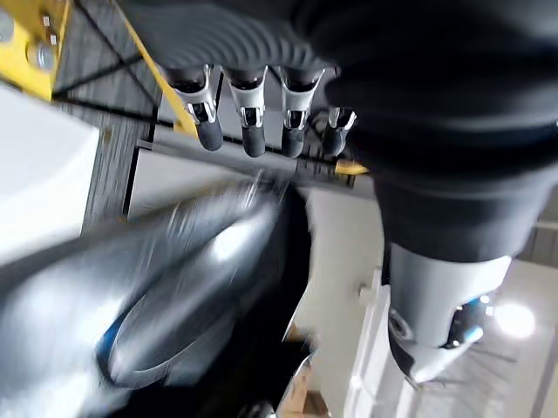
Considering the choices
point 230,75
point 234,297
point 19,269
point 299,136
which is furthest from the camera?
point 234,297

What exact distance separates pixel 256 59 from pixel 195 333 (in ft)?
0.57

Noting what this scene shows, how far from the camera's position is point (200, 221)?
5.54 inches

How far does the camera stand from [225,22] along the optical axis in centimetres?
6.1

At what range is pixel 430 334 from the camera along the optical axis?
0.09 m

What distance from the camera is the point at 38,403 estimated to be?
104mm

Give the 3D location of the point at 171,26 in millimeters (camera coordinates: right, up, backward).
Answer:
(-29, 47, -65)

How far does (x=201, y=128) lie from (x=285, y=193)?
7.0 centimetres

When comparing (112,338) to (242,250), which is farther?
(242,250)

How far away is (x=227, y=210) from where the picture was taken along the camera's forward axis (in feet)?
0.50

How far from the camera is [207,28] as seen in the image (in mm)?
63

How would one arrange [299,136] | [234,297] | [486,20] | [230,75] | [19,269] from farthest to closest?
1. [234,297]
2. [299,136]
3. [230,75]
4. [19,269]
5. [486,20]

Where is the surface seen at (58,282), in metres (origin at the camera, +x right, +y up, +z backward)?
(-0.086, -0.025, -0.098)

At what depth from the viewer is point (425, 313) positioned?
3.39 inches

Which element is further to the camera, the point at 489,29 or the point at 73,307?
the point at 73,307

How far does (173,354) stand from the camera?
17.4 centimetres

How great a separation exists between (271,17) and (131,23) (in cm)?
3.8

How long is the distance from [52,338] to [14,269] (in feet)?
0.11

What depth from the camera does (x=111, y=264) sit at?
0.372 ft

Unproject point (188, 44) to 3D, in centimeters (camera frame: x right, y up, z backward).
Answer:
(-2.6, 4.5, -7.0)

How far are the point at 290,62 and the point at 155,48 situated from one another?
0.123ft

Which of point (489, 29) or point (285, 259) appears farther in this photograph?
point (285, 259)

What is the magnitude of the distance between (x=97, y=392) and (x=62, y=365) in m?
0.04
